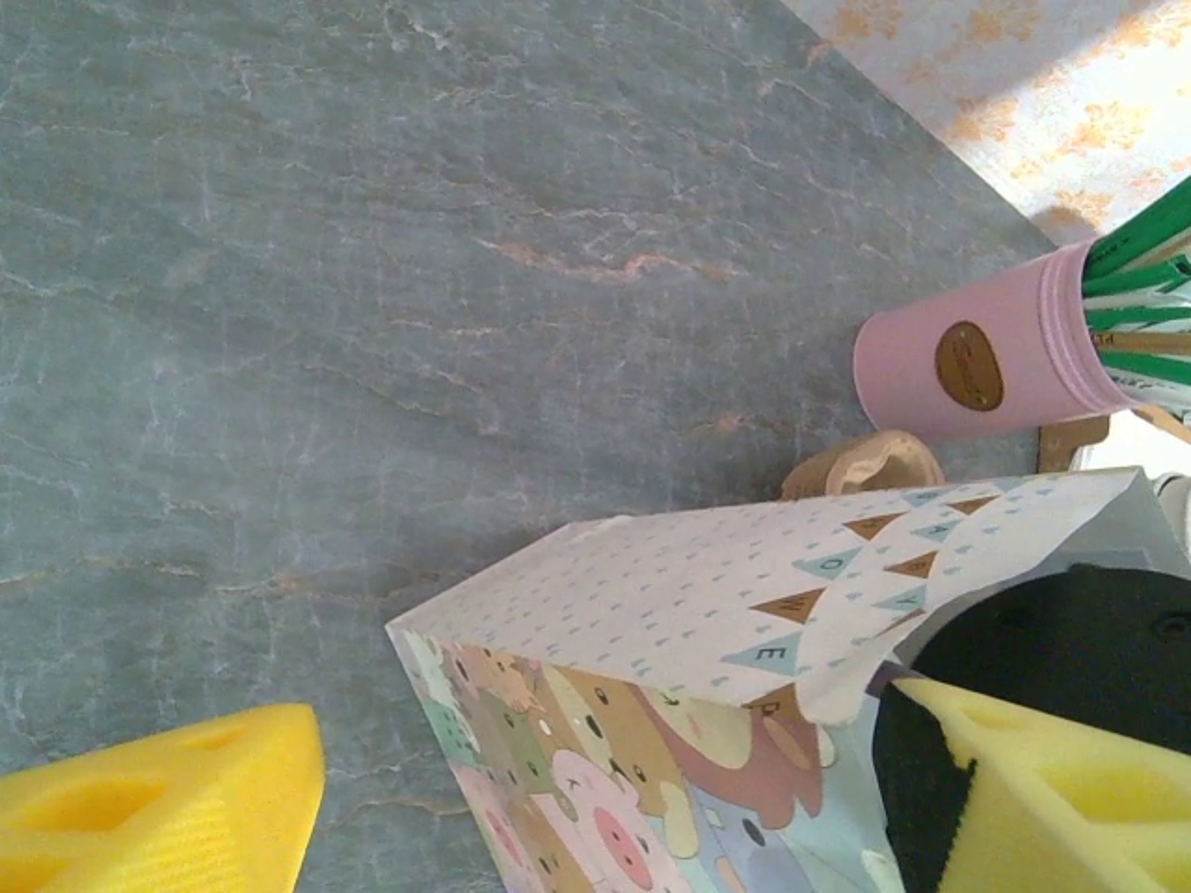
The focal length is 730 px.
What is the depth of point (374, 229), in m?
0.36
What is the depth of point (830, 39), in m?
0.57
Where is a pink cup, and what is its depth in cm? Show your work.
Location: (994, 354)
Opposite edges: (858, 393), (1086, 330)
Size in pixels = √((1086 - 858)² + (393 - 330)²) = 237 px
Actual size ≈ 15.0 cm
Distance = focal length × actual size / size in pixels = 730 × 15.0 / 237 = 46.2 cm
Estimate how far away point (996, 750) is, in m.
0.07
